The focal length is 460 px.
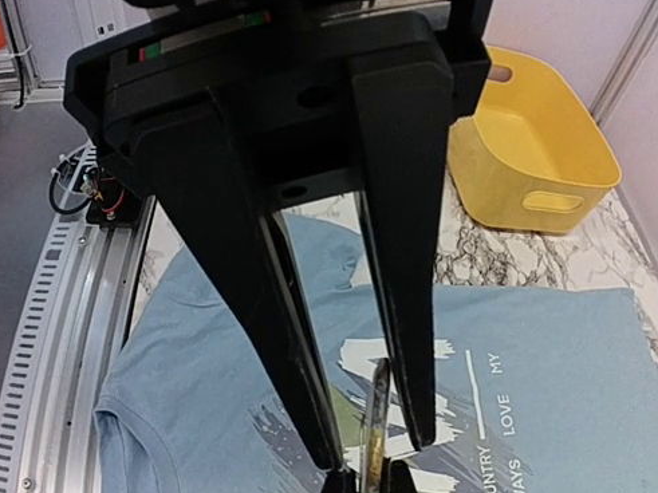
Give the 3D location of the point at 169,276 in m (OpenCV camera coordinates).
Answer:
(-0.167, 0.031, 0.463)

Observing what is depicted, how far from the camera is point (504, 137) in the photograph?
69.9 cm

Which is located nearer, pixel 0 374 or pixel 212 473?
pixel 212 473

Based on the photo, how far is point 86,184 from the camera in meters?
0.474

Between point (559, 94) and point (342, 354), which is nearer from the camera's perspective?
point (342, 354)

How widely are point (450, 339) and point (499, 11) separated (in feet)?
1.673

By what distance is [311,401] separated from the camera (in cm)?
9.0

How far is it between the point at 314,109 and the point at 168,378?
0.369 m

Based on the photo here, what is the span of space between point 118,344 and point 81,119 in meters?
0.380

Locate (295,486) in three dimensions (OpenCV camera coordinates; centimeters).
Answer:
(-3.0, 20.3, 35.5)

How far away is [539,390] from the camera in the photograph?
44.0 centimetres

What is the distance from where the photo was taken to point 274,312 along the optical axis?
88 mm

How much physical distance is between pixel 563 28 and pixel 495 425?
0.629 meters

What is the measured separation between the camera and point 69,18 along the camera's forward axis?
1.908 ft

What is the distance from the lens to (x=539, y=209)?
531 mm

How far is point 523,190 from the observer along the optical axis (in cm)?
50.1

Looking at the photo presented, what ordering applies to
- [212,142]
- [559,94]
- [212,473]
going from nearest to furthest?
[212,142]
[212,473]
[559,94]

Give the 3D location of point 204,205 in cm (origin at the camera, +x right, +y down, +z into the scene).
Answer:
(-2.2, -0.7, 8.1)

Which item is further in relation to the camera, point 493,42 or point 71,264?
point 493,42

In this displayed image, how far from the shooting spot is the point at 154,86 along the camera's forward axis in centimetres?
7.9

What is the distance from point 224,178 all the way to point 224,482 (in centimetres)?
34.6

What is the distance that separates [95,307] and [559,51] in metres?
0.788

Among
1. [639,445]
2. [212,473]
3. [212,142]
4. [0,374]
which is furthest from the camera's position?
[639,445]
